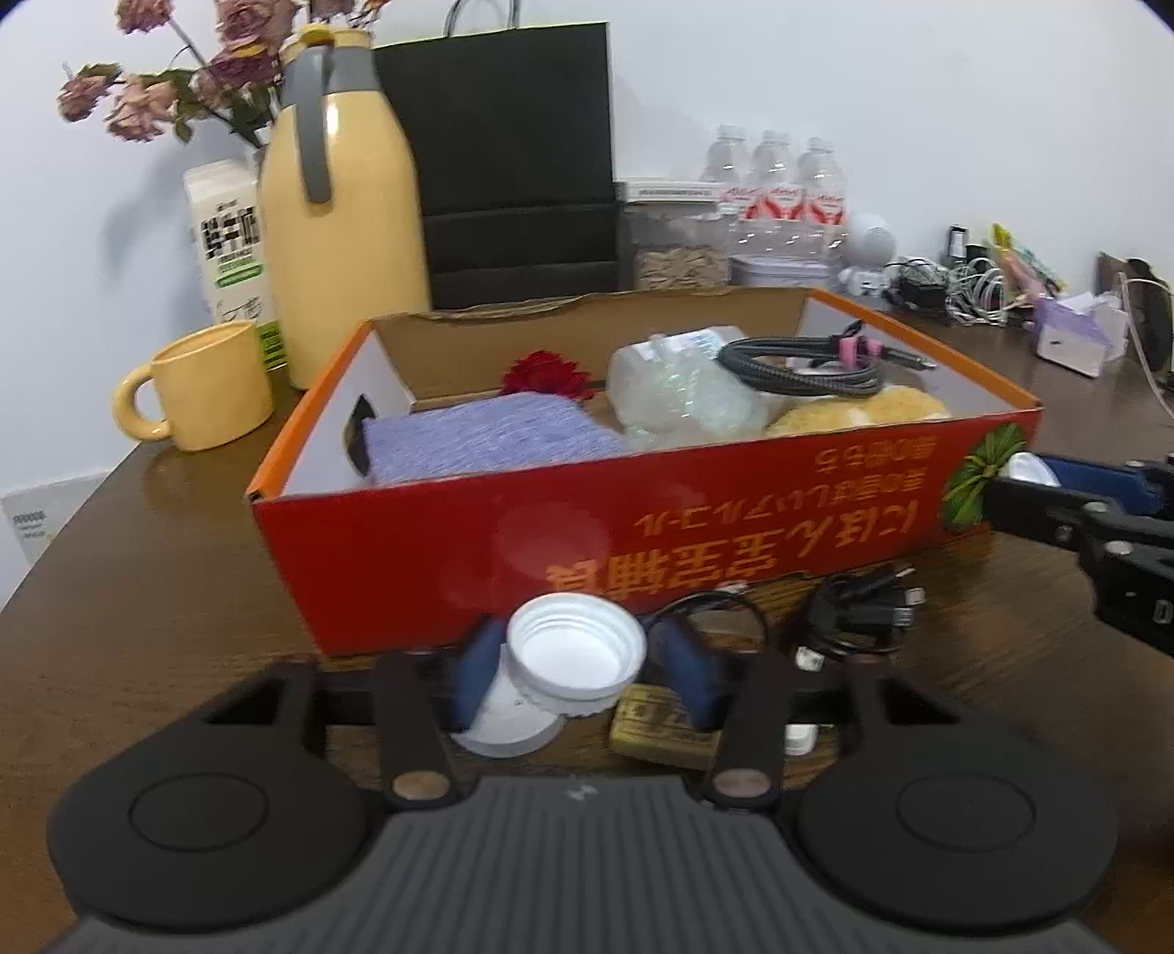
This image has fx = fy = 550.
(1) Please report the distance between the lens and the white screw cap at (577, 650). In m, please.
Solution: Roughly 0.157 m.
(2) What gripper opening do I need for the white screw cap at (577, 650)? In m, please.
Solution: Roughly 0.040 m.
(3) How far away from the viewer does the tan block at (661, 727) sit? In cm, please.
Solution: Roughly 14.5 cm.
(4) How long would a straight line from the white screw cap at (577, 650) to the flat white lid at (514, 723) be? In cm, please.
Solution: Roughly 2.9 cm.
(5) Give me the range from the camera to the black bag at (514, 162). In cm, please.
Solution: Roughly 47.2 cm.
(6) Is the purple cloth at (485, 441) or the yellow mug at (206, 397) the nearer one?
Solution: The purple cloth.
